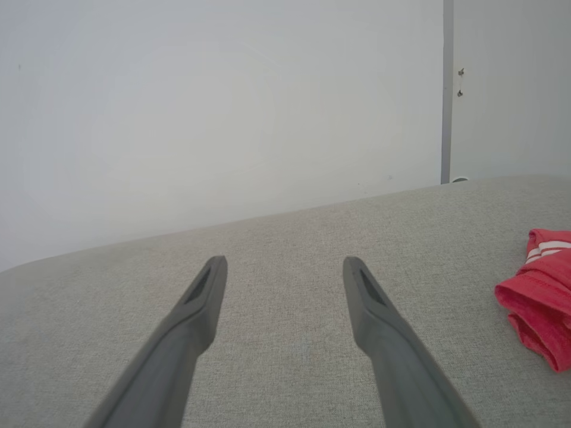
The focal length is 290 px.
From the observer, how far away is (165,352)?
0.07 m

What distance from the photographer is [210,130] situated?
588 millimetres

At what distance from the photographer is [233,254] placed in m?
0.38

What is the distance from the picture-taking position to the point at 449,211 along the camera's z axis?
0.36m

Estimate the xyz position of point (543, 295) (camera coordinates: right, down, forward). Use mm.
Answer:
(166, 53, 185)

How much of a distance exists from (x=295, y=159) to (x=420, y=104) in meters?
0.26

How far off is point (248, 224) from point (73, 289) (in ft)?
0.86

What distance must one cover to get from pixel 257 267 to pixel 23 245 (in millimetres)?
710

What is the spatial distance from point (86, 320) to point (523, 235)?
19.07 inches

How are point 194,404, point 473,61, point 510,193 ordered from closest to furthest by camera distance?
point 194,404 → point 510,193 → point 473,61

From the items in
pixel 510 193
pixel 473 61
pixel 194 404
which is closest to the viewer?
pixel 194 404

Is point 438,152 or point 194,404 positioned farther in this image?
point 438,152

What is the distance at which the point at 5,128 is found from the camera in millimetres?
571

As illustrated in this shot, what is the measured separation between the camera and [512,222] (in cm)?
31.9

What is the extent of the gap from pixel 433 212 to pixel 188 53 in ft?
1.59

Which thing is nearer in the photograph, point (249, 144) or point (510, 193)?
point (510, 193)

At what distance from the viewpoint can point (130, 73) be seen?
53.2cm

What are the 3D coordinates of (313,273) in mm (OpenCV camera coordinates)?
(30, 63, 311)

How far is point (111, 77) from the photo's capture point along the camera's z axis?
534mm

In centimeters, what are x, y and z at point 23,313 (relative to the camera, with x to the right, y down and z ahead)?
(-35.7, 13.6, 38.1)

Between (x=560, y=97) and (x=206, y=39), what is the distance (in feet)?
2.14

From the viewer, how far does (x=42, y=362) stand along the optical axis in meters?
0.29
